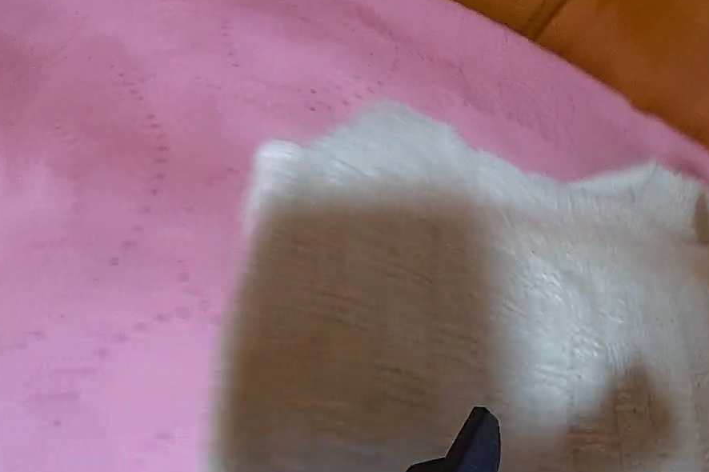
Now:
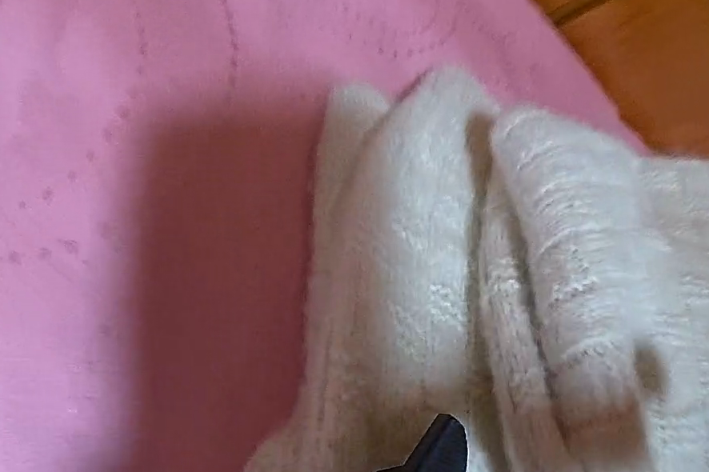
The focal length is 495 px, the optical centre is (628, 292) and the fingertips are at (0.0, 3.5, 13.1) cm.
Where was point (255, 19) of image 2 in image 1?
[181, 120]
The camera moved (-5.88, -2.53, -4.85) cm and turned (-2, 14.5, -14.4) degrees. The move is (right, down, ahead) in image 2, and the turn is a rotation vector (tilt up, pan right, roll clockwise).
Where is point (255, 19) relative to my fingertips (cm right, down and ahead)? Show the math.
In image 1: (181, 120)
Lens distortion: too large to triangulate
Depth by eye ~ 14.0 cm
Right of the camera ~ -15.9 cm
Down from the camera ~ -11.6 cm
From the fingertips = (right, down, depth) - fingertips = (-15.9, -11.6, 14.0) - (0.0, 3.5, 13.1) = (-15.9, -15.1, 0.9) cm
If I closed now, would that point be between the fingertips? no
